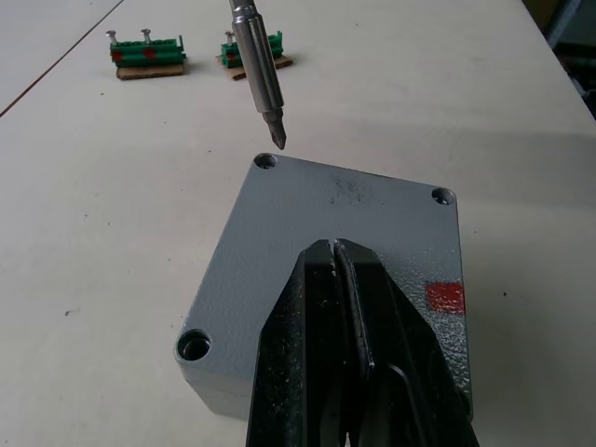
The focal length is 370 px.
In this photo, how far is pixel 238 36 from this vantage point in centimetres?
9.7

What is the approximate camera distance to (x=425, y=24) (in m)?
0.325

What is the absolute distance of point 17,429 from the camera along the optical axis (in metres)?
0.121

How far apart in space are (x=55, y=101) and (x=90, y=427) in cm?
19.7

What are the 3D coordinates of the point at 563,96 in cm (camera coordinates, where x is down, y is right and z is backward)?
(-9.4, 20.1, -27.1)

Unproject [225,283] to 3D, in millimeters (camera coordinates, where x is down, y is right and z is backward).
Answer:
(17, -19, -100)

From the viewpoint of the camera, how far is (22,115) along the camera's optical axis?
218mm

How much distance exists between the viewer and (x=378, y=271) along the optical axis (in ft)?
0.270

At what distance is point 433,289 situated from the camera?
0.103 metres

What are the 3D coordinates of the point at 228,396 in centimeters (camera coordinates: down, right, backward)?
(4.8, -1.9, -10.1)

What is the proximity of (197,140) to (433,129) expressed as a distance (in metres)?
0.148

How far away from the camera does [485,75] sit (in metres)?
0.281

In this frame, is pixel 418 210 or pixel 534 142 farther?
pixel 534 142

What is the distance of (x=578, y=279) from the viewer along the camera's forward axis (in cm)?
17.2

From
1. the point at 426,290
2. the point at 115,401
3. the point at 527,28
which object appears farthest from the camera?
the point at 527,28

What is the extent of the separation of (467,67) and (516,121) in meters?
0.068

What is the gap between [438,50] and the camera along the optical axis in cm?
29.9

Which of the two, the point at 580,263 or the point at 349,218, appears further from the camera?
the point at 580,263

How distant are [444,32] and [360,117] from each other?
0.520 feet

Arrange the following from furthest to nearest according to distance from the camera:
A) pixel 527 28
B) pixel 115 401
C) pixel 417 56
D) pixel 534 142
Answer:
pixel 527 28 → pixel 417 56 → pixel 534 142 → pixel 115 401

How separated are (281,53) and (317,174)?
180mm

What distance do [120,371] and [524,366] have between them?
6.19 inches

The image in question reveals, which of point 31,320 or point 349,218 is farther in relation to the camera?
point 31,320
